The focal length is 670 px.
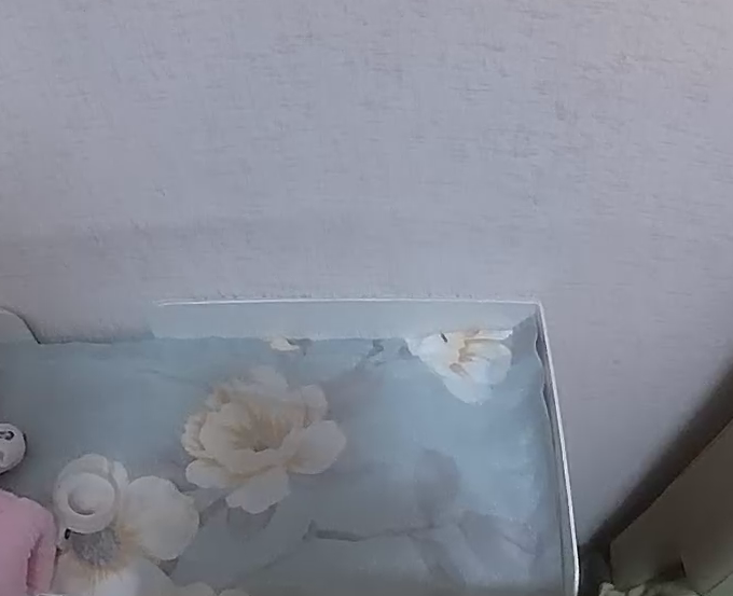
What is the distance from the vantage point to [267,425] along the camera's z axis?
0.438 metres

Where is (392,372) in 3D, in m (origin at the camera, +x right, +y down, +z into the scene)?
(0.018, 0.052, 0.461)

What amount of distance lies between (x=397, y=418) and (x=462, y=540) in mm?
95

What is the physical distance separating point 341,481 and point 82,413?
19.7 centimetres

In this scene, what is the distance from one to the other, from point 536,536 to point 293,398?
187 mm

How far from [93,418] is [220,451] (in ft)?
0.336

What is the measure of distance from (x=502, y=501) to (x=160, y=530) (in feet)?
0.726

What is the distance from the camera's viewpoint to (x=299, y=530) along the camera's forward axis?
0.394 m

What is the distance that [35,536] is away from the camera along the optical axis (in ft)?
1.167

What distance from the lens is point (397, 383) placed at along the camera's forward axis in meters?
0.455

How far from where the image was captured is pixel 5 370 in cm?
47.0

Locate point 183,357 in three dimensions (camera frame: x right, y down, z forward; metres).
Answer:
(-0.134, 0.041, 0.471)

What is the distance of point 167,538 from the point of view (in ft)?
1.276

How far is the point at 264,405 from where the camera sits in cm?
44.6

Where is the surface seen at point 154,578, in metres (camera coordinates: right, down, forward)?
(-0.134, 0.172, 0.373)

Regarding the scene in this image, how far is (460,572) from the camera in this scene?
372 millimetres

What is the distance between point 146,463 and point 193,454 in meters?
0.034

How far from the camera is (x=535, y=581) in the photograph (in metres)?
0.363
